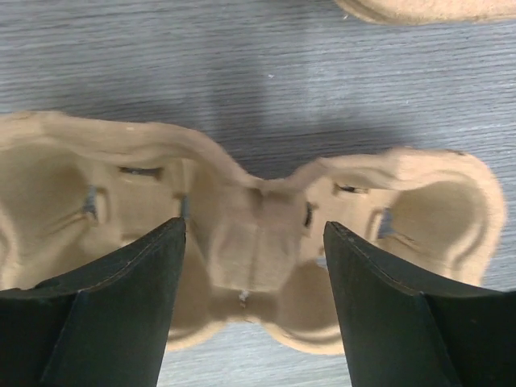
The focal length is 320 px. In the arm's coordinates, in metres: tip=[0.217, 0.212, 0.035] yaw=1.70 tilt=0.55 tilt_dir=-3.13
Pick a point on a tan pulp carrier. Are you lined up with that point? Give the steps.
Tan pulp carrier: at (258, 202)
Going straight down, the gripper lands at: (253, 231)
Error right in the image ≈ 0.001 m
Error up in the image ≈ 0.021 m
Image right, in the arm's axes = (cos(yaw), sin(yaw)) = (cos(1.70), sin(1.70)) = (-0.129, 0.992)
Image up, in the arm's axes = (-sin(yaw), cos(yaw)) = (-0.992, -0.129)
Move = error right · image right + error up · image up = 0.001 · (-0.129, 0.992) + 0.021 · (-0.992, -0.129) = (-0.021, -0.002) m
New position = tip + move = (0.217, 0.212) + (-0.021, -0.002) = (0.196, 0.210) m
Length of the move = √((-0.021)² + (-0.002)²) = 0.021 m
Lined up (within 0.02 m)? 0.021 ≥ 0.02, so no
